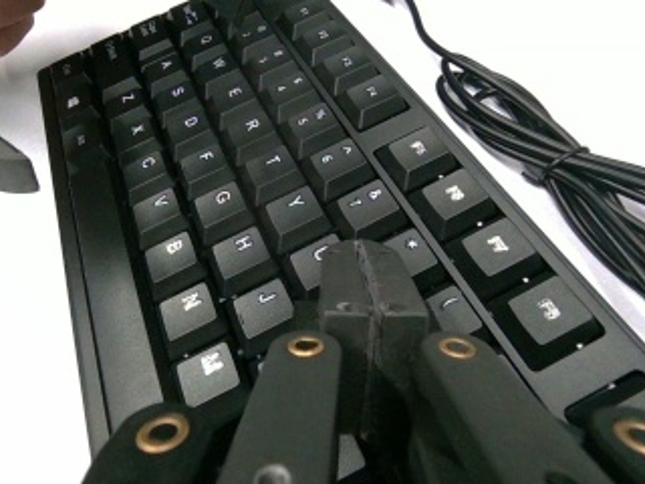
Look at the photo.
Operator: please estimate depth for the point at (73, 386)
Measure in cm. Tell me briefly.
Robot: Looking through the camera, the point at (73, 386) is about 13.1 cm away.
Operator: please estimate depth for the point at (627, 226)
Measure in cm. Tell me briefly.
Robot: Looking through the camera, the point at (627, 226) is about 12.3 cm away.
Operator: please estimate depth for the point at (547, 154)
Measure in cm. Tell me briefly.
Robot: Looking through the camera, the point at (547, 154) is about 13.5 cm away.
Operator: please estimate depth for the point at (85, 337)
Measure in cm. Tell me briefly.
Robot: Looking through the camera, the point at (85, 337) is about 12.4 cm away.
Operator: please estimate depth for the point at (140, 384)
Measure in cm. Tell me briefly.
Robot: Looking through the camera, the point at (140, 384) is about 11.1 cm away.
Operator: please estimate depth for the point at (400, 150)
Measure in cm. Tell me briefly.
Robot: Looking through the camera, the point at (400, 150) is about 13.2 cm away.
